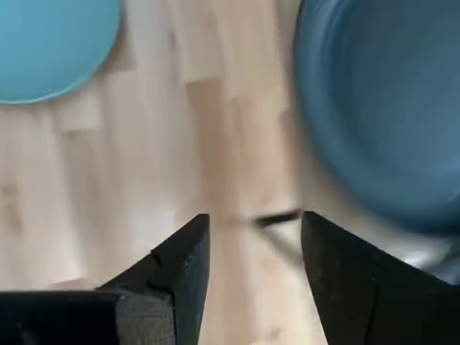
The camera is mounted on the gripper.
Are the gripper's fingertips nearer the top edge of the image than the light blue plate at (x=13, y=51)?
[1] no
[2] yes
1
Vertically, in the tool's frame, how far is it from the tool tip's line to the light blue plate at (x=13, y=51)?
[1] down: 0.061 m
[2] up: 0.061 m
2
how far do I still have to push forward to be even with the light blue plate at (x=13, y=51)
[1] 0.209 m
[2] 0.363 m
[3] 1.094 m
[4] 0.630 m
1
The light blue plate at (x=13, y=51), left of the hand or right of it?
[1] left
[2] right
1
